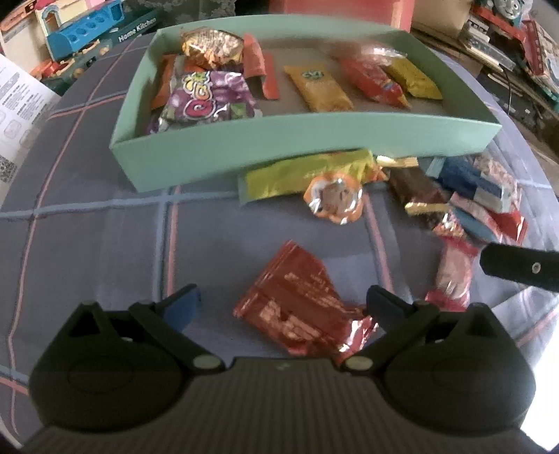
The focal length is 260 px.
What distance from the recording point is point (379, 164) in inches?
8.58

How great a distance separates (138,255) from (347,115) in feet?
0.590

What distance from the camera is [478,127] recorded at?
0.649ft

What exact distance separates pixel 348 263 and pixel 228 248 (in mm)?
85

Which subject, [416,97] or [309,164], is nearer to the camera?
[309,164]

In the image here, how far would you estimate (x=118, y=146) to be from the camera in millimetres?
145

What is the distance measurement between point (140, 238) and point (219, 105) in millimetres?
125

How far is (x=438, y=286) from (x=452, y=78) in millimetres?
278

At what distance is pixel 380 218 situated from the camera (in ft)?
0.643

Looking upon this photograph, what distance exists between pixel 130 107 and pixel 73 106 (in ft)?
0.652

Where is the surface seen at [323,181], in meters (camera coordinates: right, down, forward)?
(0.029, -0.030, 0.182)

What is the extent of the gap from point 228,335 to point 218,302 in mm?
23

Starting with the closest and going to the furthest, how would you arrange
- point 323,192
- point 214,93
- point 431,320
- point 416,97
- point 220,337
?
point 431,320 < point 220,337 < point 323,192 < point 214,93 < point 416,97

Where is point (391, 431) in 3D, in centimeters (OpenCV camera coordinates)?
(2.1, 4.1, 3.5)

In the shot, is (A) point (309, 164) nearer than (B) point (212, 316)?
No

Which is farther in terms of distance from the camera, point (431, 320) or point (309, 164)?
point (309, 164)

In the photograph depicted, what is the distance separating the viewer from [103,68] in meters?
0.302

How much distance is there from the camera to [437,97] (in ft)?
0.917

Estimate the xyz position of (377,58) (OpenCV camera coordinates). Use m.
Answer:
(0.112, -0.193, 0.244)

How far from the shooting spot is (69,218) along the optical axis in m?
0.175

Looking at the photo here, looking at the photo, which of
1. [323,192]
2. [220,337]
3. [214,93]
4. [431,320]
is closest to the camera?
[431,320]

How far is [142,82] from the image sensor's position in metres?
0.201

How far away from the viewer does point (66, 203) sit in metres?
0.181
